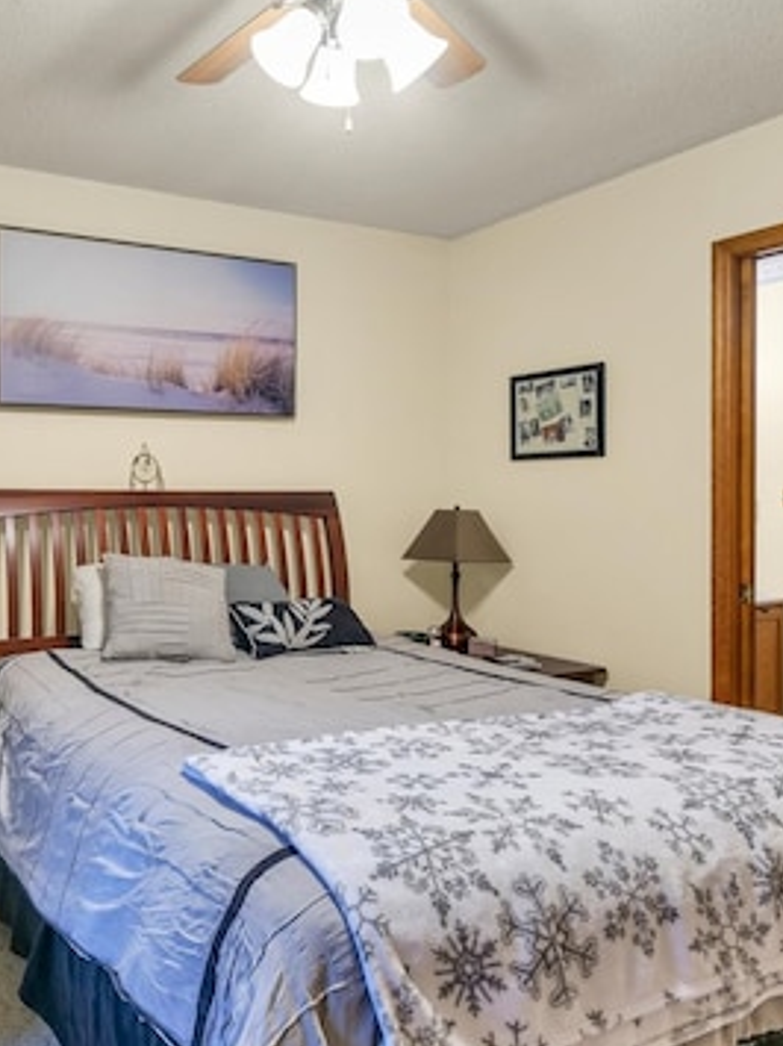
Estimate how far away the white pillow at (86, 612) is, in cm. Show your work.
Endpoints: (87, 563), (89, 650)
Actual size ≈ 30.3 cm
Size in pixels = √((89 − 87)² + (650 − 563)²) = 87 px
Focal length ≈ 970 px
Distance from the camera = focal length × actual size / size in pixels = 970 × 30.3 / 87 = 337.8 cm
